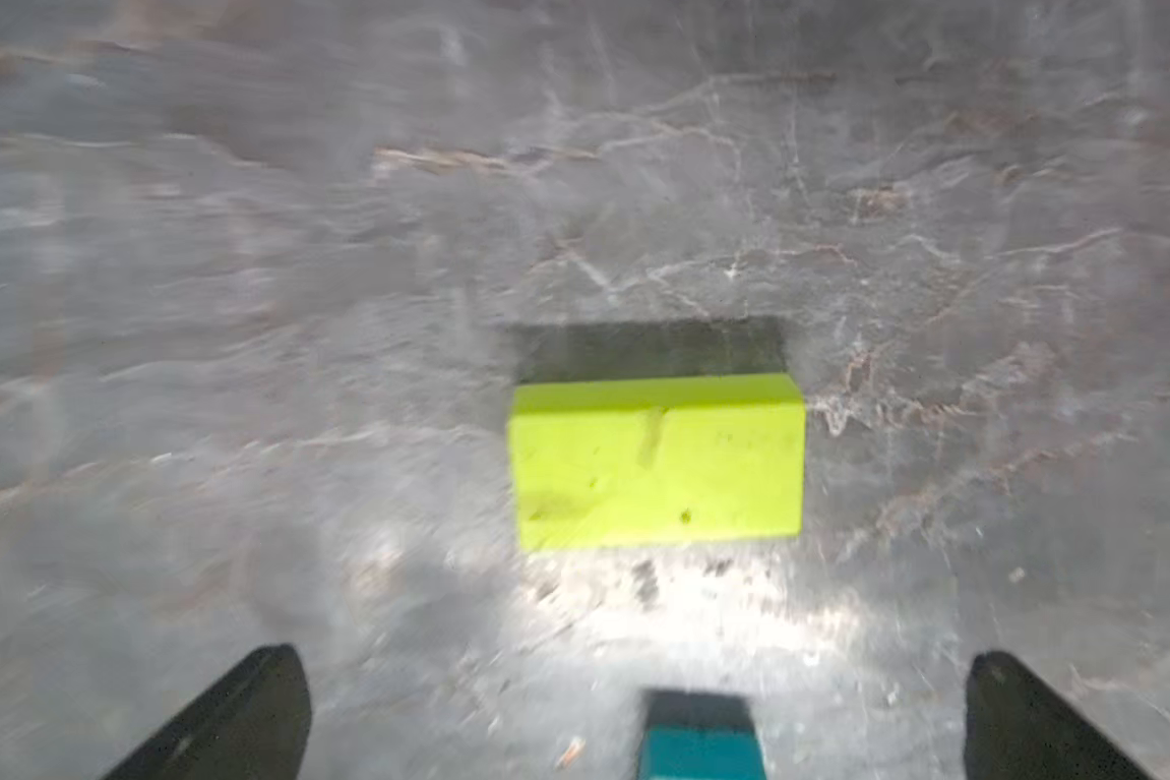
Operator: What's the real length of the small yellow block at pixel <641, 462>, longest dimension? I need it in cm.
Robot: I make the small yellow block at pixel <641, 462> about 5.9 cm.
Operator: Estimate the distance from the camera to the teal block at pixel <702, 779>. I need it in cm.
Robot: Its depth is about 16.2 cm.
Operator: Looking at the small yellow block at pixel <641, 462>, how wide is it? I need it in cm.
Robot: 3.2 cm
